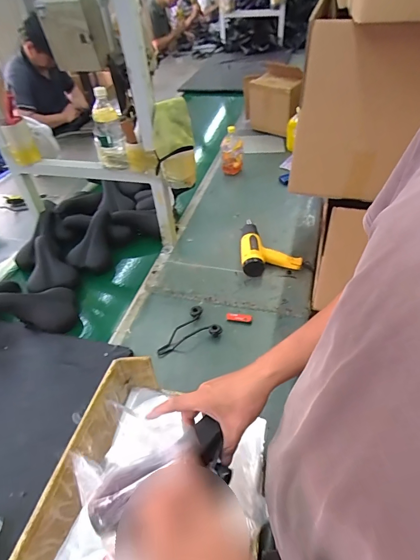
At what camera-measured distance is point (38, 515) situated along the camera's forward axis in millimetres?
529

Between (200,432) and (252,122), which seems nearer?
(200,432)

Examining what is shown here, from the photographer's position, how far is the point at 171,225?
1.242 metres

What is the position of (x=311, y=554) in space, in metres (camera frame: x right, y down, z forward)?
(0.090, 0.244, 0.315)

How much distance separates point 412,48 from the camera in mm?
604

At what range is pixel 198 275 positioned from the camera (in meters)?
1.186

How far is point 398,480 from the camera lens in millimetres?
209

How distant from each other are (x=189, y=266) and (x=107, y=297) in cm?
48.6

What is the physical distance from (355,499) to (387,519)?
1.25 inches

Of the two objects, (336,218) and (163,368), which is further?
(163,368)

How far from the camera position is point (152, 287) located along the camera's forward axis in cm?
115.0

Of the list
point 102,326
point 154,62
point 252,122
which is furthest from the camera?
point 154,62

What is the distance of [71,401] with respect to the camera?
0.869 metres

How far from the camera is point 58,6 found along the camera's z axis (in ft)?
6.107

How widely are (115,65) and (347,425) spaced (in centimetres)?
221.0

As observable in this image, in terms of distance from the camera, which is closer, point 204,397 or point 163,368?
point 204,397

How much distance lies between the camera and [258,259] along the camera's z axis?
1.129 metres

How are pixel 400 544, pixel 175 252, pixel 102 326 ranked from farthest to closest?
pixel 102 326 > pixel 175 252 > pixel 400 544

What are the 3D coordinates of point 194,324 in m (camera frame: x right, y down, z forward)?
(-0.044, 0.128, 1.019)

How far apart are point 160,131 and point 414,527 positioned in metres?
0.991

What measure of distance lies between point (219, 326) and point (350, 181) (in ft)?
1.638

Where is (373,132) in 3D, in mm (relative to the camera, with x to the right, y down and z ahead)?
(333, -301, 721)

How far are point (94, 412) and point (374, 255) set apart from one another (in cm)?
57.1
